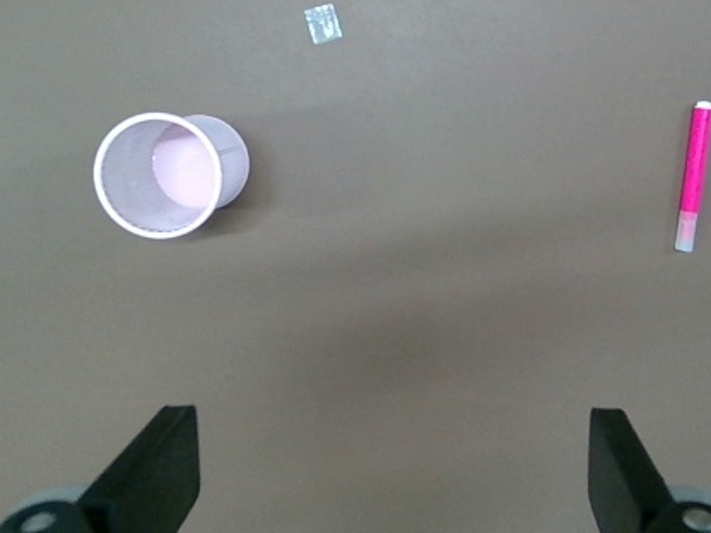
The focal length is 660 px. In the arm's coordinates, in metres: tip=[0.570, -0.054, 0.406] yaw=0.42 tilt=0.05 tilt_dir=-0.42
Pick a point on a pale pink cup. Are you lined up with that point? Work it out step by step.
Pale pink cup: at (168, 175)
Going straight down, the gripper lands at: (410, 186)
Error right in the image ≈ -0.202 m
Error up in the image ≈ 0.016 m
Image right, in the arm's axes = (cos(yaw), sin(yaw)) = (cos(0.42), sin(0.42)) = (0.913, 0.408)
Image up, in the arm's axes = (-sin(yaw), cos(yaw)) = (-0.408, 0.913)
Move = error right * image right + error up * image up = -0.202 * (0.913, 0.408) + 0.016 * (-0.408, 0.913) = (-0.191, -0.068) m
New position = tip + move = (0.570, -0.054) + (-0.191, -0.068) = (0.379, -0.122) m
Distance to move = sqrt((-0.191)^2 + (-0.068)^2) = 0.203 m
Lined up (within 0.02 m)? 0.203 >= 0.02, so no
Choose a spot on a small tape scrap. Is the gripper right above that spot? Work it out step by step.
Small tape scrap: at (323, 26)
Going straight down, the gripper lands at: (410, 186)
Error right in the image ≈ -0.070 m
Error up in the image ≈ 0.136 m
Image right, in the arm's axes = (cos(yaw), sin(yaw)) = (cos(0.42), sin(0.42)) = (0.913, 0.408)
Image up, in the arm's axes = (-sin(yaw), cos(yaw)) = (-0.408, 0.913)
Move = error right * image right + error up * image up = -0.070 * (0.913, 0.408) + 0.136 * (-0.408, 0.913) = (-0.119, 0.096) m
New position = tip + move = (0.570, -0.054) + (-0.119, 0.096) = (0.451, 0.042) m
Distance to move = sqrt((-0.119)^2 + 0.096^2) = 0.153 m
Lined up (within 0.02 m)? 0.153 >= 0.02, so no
